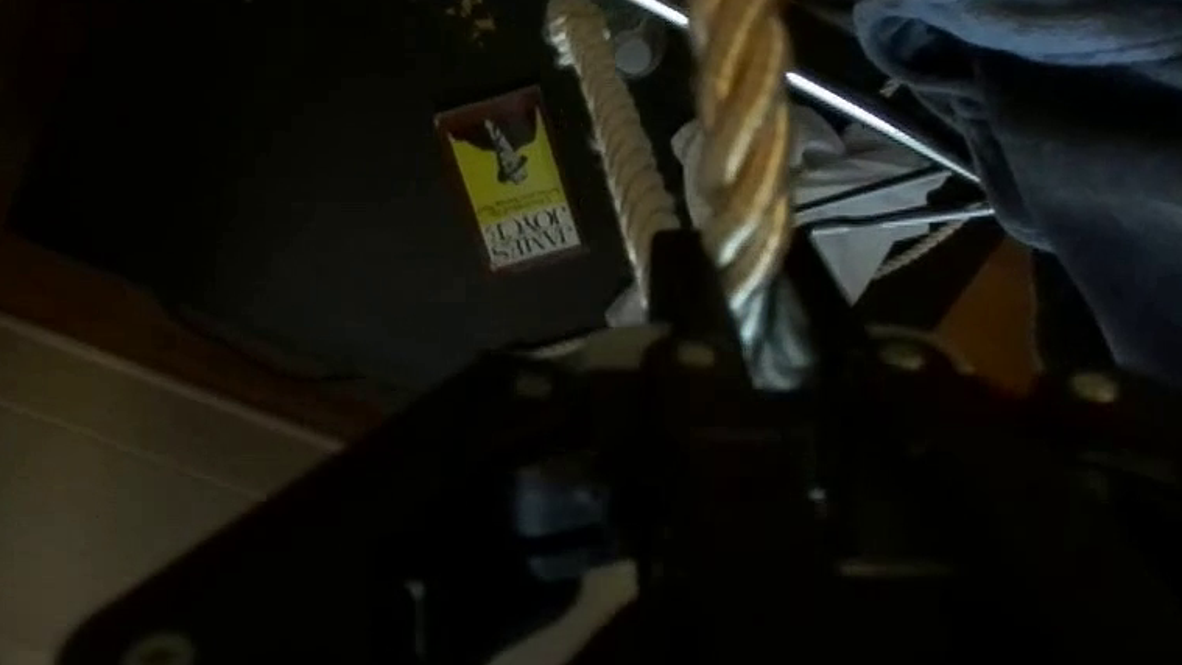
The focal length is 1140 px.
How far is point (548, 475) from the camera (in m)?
0.117
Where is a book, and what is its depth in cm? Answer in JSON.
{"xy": [511, 181], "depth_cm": 115.7}
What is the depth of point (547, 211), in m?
1.170
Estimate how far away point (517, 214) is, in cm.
117.0
